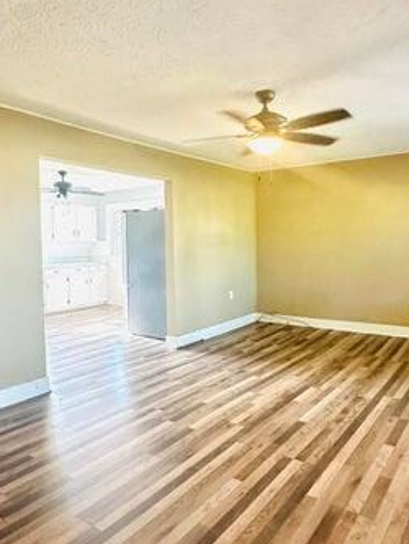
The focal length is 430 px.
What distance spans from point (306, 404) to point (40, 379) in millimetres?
2355

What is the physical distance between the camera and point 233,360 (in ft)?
16.1

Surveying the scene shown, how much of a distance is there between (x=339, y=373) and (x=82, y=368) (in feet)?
8.92

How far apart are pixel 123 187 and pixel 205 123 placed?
15.8 feet

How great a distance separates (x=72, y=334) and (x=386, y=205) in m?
4.83

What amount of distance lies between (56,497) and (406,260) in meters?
5.15

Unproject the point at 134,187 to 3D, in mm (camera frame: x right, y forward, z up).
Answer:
(-1412, 8520, 1718)

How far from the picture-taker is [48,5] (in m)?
2.01

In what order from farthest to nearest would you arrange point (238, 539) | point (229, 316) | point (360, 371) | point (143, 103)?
point (229, 316), point (360, 371), point (143, 103), point (238, 539)

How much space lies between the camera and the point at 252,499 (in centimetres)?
232

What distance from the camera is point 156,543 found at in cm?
198

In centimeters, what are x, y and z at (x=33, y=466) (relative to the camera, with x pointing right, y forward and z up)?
(-107, 267, -121)

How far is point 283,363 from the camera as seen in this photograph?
478 cm

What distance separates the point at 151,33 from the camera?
231cm

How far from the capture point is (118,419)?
11.0ft

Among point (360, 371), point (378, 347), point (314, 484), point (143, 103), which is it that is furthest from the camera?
point (378, 347)

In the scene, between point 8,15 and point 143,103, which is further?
point 143,103

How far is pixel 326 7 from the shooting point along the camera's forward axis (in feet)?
6.89

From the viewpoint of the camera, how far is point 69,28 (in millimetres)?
2240

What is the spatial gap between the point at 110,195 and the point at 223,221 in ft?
12.2

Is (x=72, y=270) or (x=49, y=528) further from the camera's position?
(x=72, y=270)

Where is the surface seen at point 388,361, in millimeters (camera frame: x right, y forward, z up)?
(2025, 4818, -988)

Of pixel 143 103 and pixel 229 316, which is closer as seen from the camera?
pixel 143 103
